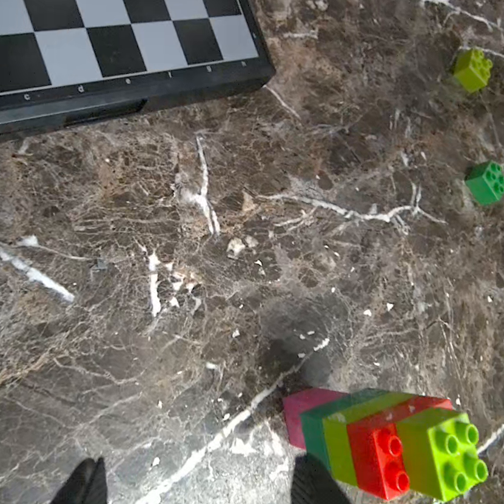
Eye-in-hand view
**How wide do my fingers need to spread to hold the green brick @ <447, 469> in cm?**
About 3.7 centimetres across.

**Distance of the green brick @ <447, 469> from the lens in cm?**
19.5 centimetres.

